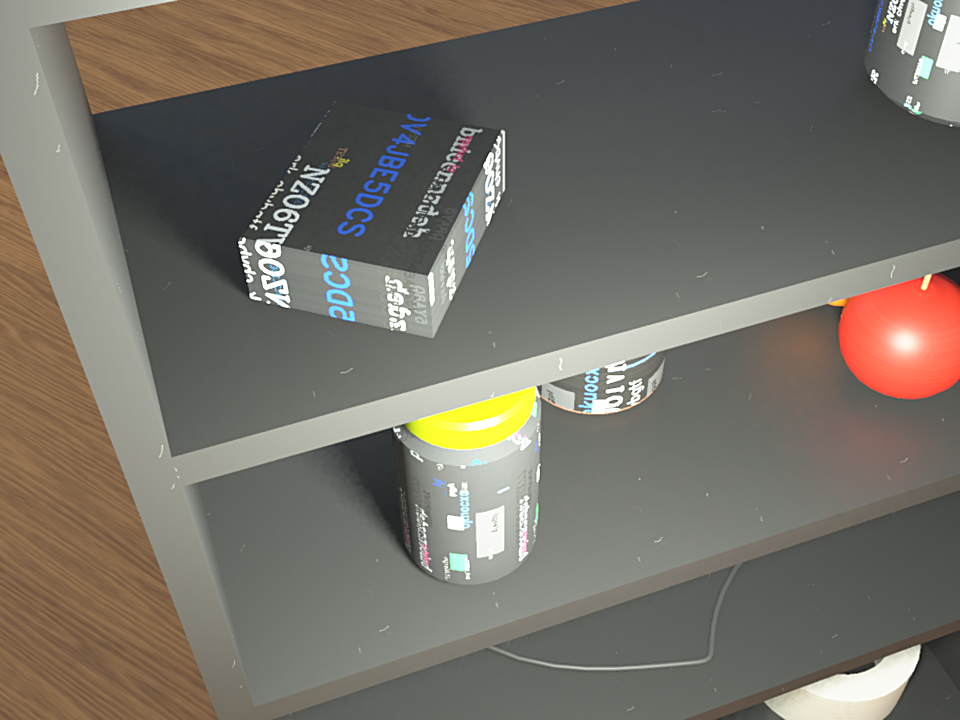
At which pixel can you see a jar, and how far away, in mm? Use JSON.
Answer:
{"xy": [471, 487], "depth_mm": 458}

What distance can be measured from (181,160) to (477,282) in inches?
5.45

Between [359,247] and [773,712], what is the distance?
1.885ft

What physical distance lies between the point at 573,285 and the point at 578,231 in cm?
2.9

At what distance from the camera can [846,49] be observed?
51.0 centimetres

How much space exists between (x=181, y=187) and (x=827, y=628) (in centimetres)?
45.1

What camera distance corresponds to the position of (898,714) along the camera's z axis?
2.674ft

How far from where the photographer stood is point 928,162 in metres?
0.454

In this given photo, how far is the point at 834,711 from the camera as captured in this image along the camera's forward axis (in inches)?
30.81

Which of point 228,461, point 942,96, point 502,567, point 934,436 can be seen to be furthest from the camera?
point 934,436

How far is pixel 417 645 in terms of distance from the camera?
49.5 cm

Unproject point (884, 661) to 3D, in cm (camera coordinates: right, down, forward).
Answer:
(27.4, 20.4, 79.0)

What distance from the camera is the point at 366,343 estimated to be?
0.391 m

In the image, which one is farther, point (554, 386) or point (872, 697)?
point (872, 697)

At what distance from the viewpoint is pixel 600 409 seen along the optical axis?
0.574 metres

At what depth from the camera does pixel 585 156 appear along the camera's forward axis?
460 millimetres

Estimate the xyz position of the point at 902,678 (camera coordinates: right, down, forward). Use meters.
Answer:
(0.283, 0.213, 0.781)
